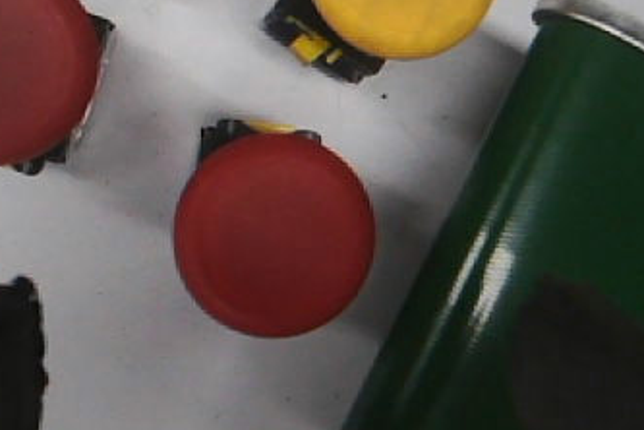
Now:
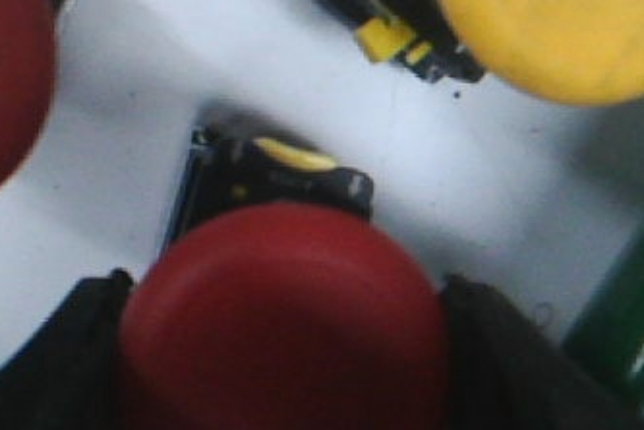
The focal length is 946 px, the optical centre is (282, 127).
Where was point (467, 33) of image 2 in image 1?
[332, 22]
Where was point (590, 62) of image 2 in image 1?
[404, 32]
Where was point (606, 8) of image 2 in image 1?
[409, 0]
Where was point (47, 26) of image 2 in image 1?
[91, 37]
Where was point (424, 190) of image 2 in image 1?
[368, 167]
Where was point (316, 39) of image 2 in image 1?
[279, 66]
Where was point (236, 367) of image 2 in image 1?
[215, 229]
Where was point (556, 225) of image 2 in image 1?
hidden
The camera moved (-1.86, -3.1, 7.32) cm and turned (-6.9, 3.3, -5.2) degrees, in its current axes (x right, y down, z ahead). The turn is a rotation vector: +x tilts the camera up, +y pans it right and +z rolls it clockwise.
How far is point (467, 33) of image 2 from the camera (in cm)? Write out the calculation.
Same point in image 1: (332, 22)
Lens distortion: small
Corrected for the turn = (332, 22) rotated by (6.9, -3.3, 5.2) degrees = (293, -92)
Disparity in x = 293 - 467 = -174 px
Pixels from centre = 293 - 282 = 11 px
Depth = (focal length * move right - pixels from centre * move ahead) / disparity = (946 * (-1.86) - 11 * 7.32) / (-174) = (-1759.56 - 80.52) / (-174) = -1840.08 / (-174) = 10.6 cm
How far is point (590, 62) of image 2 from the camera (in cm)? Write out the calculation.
Same point in image 1: (404, 32)
Lens distortion: small
Corrected for the turn = (404, 32) rotated by (6.9, -3.3, 5.2) degrees = (364, -75)
Disparity in x = 364 - 590 = -226 px
Pixels from centre = 364 - 282 = 82 px
Depth = (focal length * move right - pixels from centre * move ahead) / disparity = (946 * (-1.86) - 82 * 7.32) / (-226) = (-1759.56 - 600.24) / (-226) = -2359.8 / (-226) = 10.4 cm
